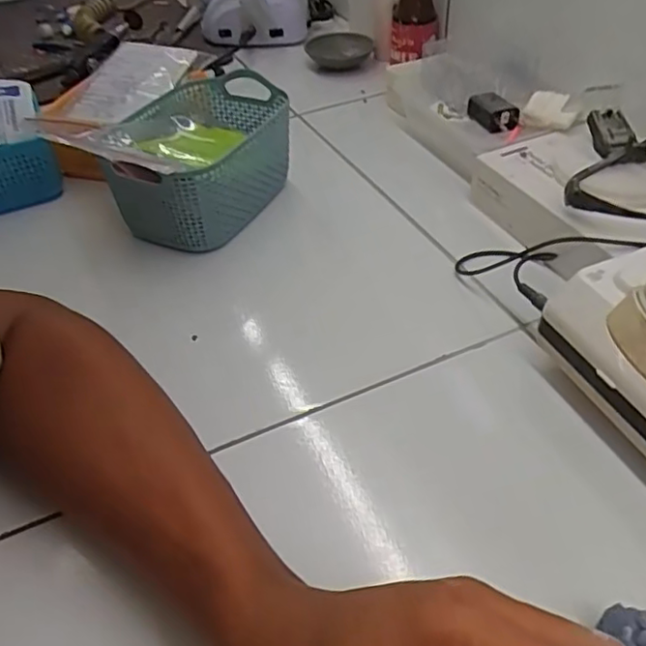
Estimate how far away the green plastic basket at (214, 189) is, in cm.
55.2
